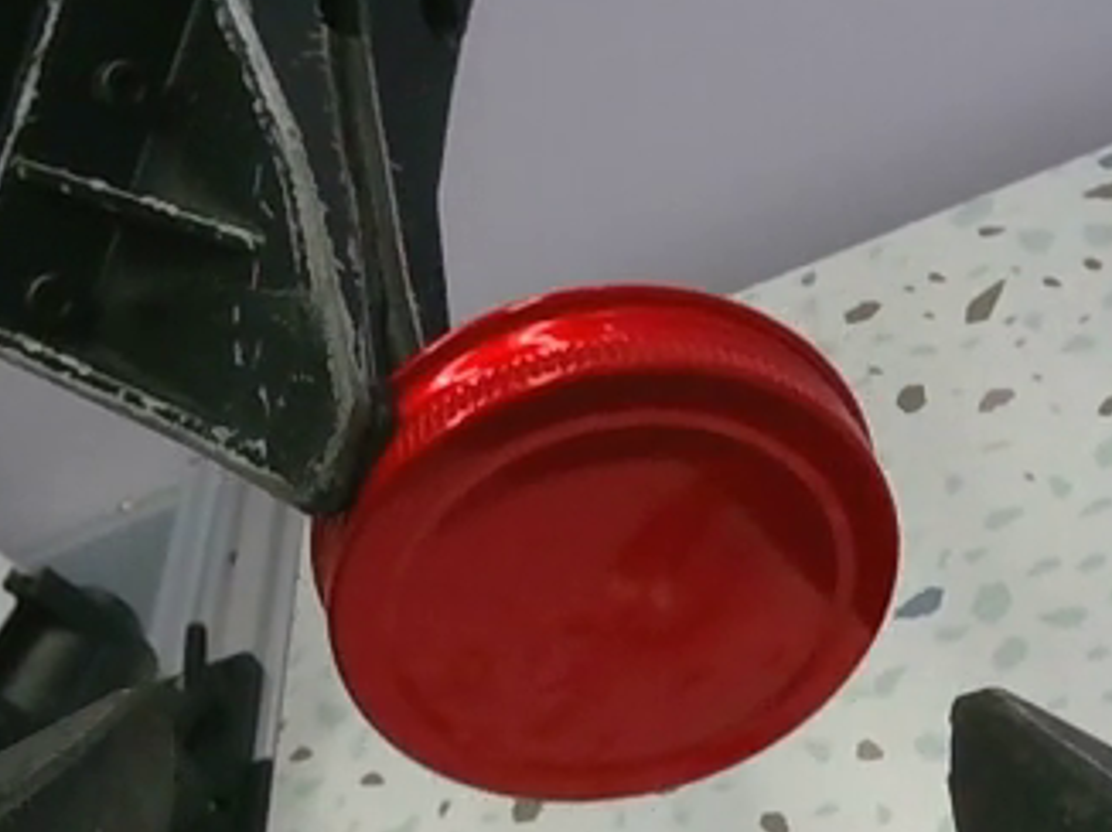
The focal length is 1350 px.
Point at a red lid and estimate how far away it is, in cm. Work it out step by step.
Position in the image: (612, 540)
Opposite edges: (327, 624), (877, 463)
Apparent size = sqrt((877 - 327)^2 + (624 - 463)^2) = 573 px
Real size ≈ 5.9 cm
Depth = focal length * real size / apparent size = 1350 * 5.9 / 573 = 13.9 cm
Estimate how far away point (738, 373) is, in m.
0.127
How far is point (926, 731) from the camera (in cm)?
49.5
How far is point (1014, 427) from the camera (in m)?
0.577
